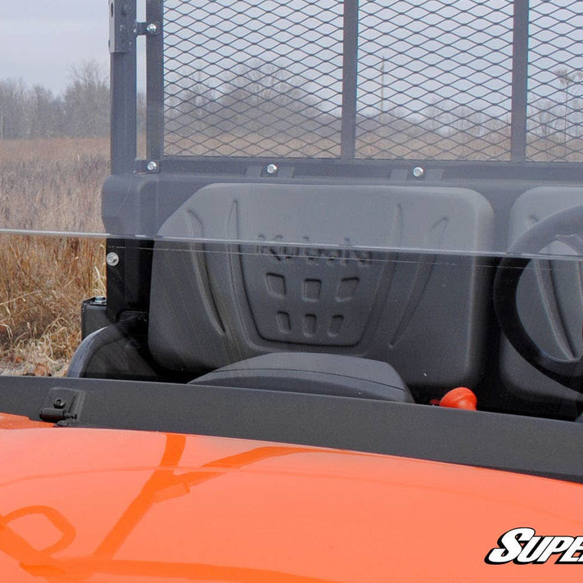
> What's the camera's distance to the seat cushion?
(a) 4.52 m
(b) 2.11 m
(b) 2.11 m
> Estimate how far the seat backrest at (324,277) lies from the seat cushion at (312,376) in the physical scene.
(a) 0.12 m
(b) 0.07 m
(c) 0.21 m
(c) 0.21 m
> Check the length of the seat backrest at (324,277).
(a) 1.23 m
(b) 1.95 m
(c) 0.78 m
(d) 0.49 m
(d) 0.49 m
